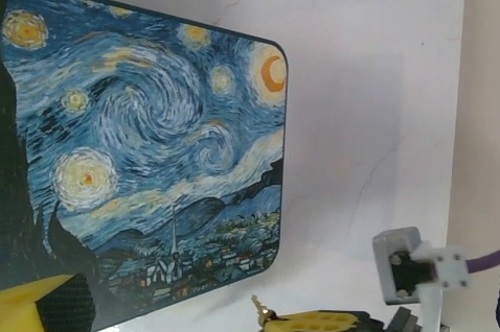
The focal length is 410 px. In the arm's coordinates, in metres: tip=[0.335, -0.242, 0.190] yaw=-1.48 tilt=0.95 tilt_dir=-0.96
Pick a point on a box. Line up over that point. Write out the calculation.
Box: at (117, 164)
Going straight down, the gripper lands at: (95, 226)
Gap right in the picture: about 0.008 m
Gap up in the picture: about 0.022 m
Picture right, in the arm's axes = (cos(yaw), sin(yaw)) = (cos(-1.48), sin(-1.48)) = (0.091, -0.996)
Picture up, in the arm's axes = (-sin(yaw), cos(yaw)) = (0.996, 0.091)
Move = gap right * picture right + gap up * picture up = 0.008 * (0.091, -0.996) + 0.022 * (0.996, 0.091) = (0.023, -0.006) m
New position = tip + move = (0.335, -0.242) + (0.023, -0.006) = (0.358, -0.248) m
Length of the move = sqrt(0.023^2 + (-0.006)^2) = 0.024 m
Lined up before the move (within 0.02 m)? 0.024 >= 0.02, so no
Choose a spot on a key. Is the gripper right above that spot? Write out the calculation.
Key: at (259, 308)
Going straight down, the gripper lands at: (95, 226)
Gap right in the picture: about 0.153 m
Gap up in the picture: about -0.106 m
Picture right, in the arm's axes = (cos(yaw), sin(yaw)) = (cos(-1.48), sin(-1.48)) = (0.091, -0.996)
Picture up, in the arm's axes = (-sin(yaw), cos(yaw)) = (0.996, 0.091)
Move = gap right * picture right + gap up * picture up = 0.153 * (0.091, -0.996) + (-0.106) * (0.996, 0.091) = (-0.092, -0.162) m
New position = tip + move = (0.335, -0.242) + (-0.092, -0.162) = (0.243, -0.404) m
Length of the move = sqrt((-0.092)^2 + (-0.162)^2) = 0.186 m
Lined up (within 0.02 m)? 0.186 >= 0.02, so no
